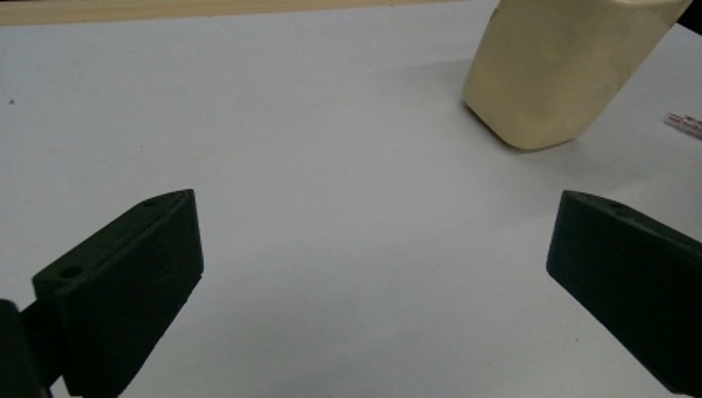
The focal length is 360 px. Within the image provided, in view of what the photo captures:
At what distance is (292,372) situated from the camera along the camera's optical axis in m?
0.157

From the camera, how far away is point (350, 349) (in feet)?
0.547

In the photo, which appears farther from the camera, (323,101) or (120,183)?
(323,101)

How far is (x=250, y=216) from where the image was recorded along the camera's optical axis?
20.6 cm

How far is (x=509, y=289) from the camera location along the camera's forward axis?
0.645 feet

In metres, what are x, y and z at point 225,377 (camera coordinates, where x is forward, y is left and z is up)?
(0.153, 0.054, -0.076)

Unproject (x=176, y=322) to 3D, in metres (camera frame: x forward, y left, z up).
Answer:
(0.164, 0.080, -0.056)

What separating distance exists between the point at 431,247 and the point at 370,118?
11.7 cm

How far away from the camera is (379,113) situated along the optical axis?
0.919 feet

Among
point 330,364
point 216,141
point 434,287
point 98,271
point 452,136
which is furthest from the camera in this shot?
point 452,136

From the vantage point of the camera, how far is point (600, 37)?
7.74 inches

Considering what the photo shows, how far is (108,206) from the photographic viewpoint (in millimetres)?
198

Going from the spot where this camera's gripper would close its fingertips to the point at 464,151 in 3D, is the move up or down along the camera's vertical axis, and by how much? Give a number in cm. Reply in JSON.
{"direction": "up", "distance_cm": 3.7}

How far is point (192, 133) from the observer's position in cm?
24.2

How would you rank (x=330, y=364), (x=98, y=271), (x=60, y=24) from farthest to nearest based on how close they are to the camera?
(x=60, y=24)
(x=330, y=364)
(x=98, y=271)

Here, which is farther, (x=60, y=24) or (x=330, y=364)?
(x=60, y=24)

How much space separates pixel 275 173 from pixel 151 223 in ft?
0.510

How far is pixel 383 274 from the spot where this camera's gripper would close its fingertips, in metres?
0.090

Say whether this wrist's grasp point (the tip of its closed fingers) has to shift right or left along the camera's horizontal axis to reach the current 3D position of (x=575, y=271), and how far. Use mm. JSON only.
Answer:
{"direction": "right", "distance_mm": 44}

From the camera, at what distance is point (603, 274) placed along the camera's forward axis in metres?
0.078

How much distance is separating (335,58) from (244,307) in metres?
0.236

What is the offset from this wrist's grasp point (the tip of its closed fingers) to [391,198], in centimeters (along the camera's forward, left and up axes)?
(11.6, -1.5, 0.3)

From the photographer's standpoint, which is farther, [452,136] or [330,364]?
[452,136]

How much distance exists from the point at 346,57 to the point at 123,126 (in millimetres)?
190

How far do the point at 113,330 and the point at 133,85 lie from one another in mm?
259

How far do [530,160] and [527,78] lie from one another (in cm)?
6.3

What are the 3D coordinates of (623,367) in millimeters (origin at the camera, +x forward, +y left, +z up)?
(176, -134, -83)
